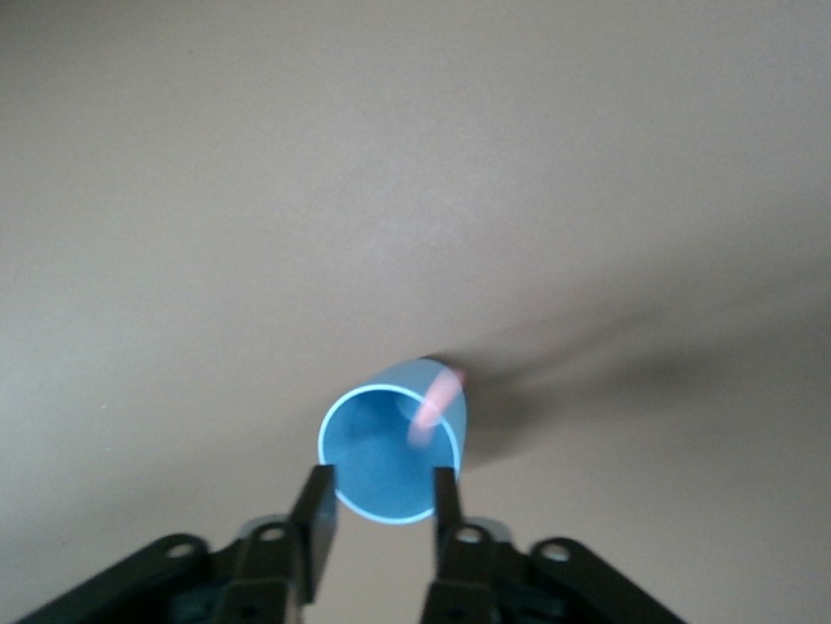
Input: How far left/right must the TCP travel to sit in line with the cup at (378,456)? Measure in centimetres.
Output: left 1.4 cm
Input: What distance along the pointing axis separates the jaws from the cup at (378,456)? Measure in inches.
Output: approx. 6.0 in
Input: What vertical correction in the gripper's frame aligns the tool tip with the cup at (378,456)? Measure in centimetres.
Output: down 4.9 cm
